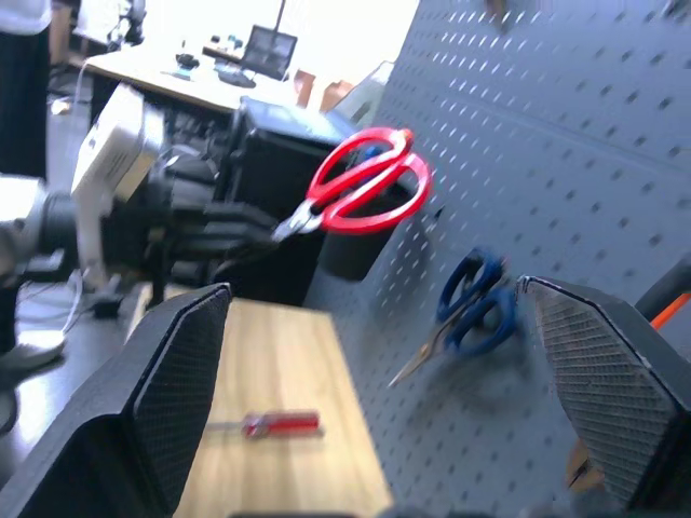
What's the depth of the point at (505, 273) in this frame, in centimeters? That's 34.4 cm.
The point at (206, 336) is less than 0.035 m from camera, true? no
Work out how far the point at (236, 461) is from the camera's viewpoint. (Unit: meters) Roughly 0.423 m.
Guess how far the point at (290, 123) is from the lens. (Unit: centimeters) It's roughly 94.2 cm from the lens.
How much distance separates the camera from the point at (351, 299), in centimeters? About 64.6 cm from the camera.
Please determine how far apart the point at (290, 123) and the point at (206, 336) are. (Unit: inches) Looks like 36.1 in.
